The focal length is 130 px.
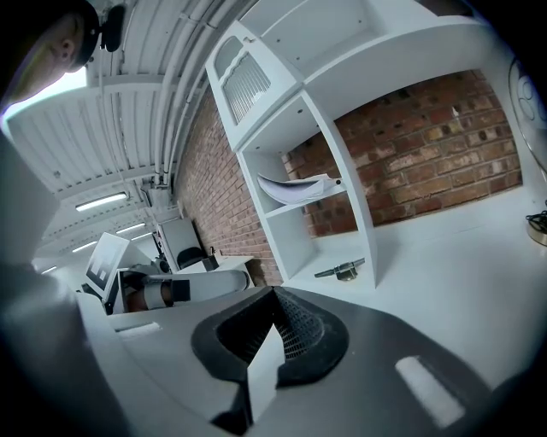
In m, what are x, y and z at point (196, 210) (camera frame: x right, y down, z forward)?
(-1.234, -0.163, 1.873)

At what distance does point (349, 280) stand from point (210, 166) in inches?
56.79

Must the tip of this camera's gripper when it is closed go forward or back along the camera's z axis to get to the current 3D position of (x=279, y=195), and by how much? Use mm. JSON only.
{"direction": "forward", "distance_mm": 257}

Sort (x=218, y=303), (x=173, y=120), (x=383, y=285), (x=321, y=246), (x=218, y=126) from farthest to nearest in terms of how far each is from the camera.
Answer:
(x=173, y=120), (x=218, y=126), (x=321, y=246), (x=383, y=285), (x=218, y=303)

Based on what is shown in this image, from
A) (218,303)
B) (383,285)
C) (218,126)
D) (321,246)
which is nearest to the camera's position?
(218,303)

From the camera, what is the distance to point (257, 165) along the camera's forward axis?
44.5 cm

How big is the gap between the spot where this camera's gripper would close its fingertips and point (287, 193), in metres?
0.271

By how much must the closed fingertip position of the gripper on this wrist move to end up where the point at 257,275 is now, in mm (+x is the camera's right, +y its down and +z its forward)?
(-150, 473, 1080)

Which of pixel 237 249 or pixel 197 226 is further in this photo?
pixel 197 226

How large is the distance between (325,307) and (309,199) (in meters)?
0.254

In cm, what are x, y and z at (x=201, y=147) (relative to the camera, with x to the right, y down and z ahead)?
(-83.4, -84.4, 125.7)

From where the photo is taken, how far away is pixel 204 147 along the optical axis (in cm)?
120.4

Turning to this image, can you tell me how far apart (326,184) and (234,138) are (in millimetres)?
346

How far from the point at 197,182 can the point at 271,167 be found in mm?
1526

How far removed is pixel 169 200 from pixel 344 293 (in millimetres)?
4309

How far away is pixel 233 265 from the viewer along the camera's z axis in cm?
100.5

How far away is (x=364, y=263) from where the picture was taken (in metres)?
0.333

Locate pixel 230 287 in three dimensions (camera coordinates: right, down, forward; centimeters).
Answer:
(-4.2, 6.4, 11.4)

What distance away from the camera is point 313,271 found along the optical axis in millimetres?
428

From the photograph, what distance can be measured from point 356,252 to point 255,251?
0.808 metres

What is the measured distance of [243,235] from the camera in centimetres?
113.7

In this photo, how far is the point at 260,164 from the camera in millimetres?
455

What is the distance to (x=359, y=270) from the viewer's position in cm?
31.4

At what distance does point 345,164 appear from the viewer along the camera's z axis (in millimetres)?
237

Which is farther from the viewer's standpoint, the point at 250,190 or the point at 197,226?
the point at 197,226

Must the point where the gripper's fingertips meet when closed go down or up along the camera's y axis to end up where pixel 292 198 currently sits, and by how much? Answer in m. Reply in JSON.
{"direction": "up", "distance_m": 0.110}

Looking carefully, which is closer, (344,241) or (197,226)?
(344,241)
